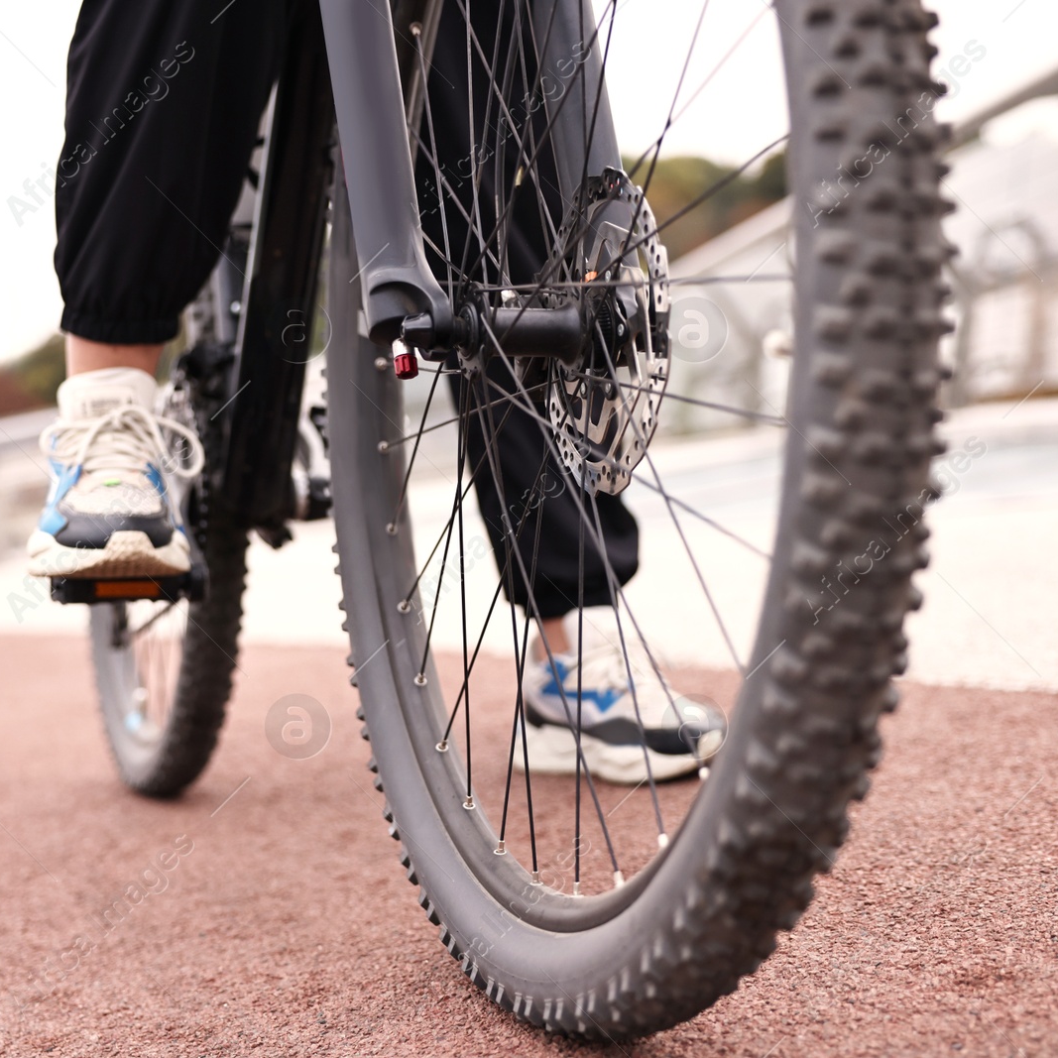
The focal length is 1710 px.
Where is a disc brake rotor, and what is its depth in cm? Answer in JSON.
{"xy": [616, 338], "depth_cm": 90.8}
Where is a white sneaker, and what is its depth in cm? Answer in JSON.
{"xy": [112, 481], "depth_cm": 112.2}
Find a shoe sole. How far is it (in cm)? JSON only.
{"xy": [607, 756], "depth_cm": 124.9}
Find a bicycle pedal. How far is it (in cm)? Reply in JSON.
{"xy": [126, 589], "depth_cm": 113.6}
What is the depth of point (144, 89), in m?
1.095
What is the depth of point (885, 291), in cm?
67.7
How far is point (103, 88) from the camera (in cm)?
110.1
